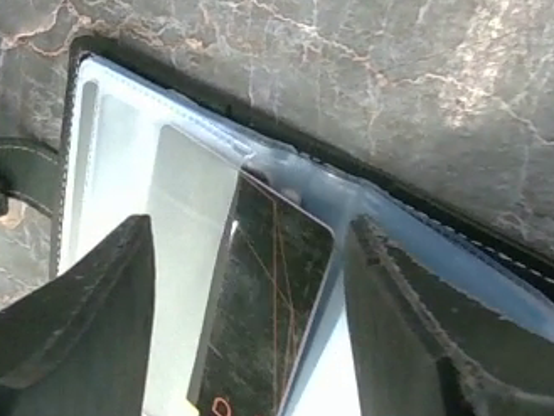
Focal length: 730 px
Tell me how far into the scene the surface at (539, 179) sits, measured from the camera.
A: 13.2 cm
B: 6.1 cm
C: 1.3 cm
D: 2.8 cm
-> A
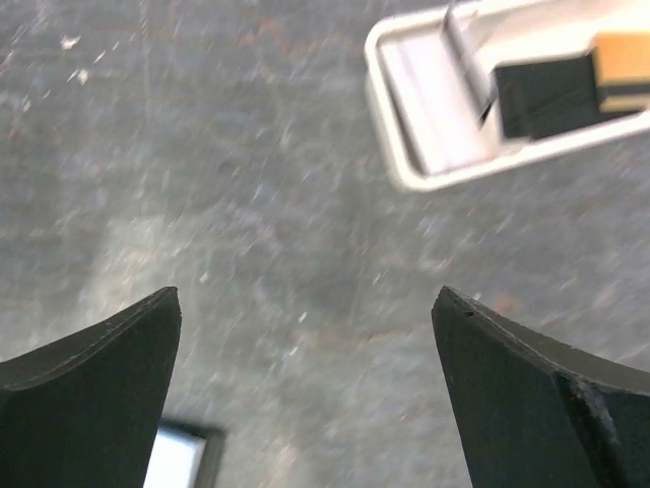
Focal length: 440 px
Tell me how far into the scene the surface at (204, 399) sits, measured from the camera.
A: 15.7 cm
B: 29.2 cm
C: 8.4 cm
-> B
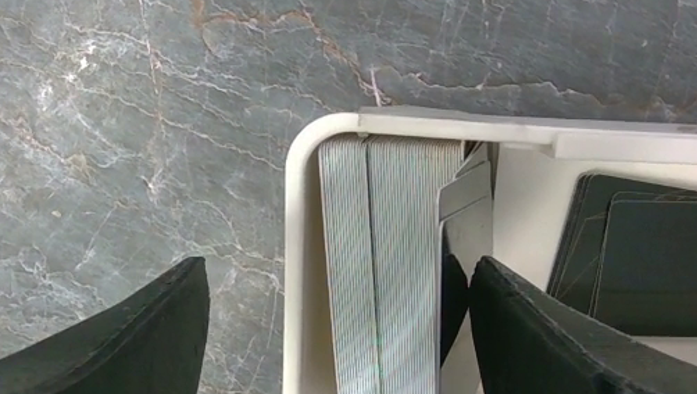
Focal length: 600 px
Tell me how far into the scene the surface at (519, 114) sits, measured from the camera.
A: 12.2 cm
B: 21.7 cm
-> B
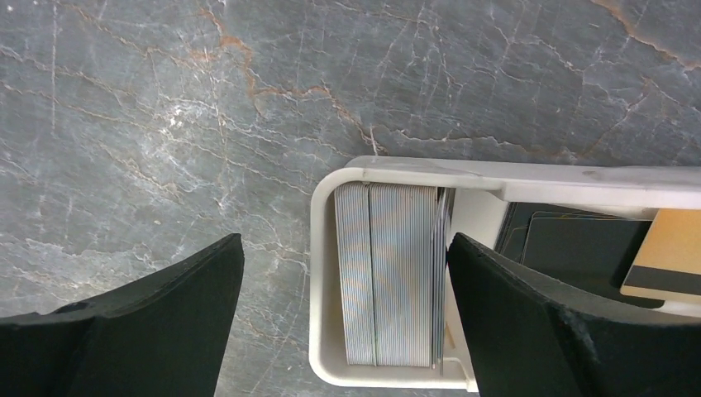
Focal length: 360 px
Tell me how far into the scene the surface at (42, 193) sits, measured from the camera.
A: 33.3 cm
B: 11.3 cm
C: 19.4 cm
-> C
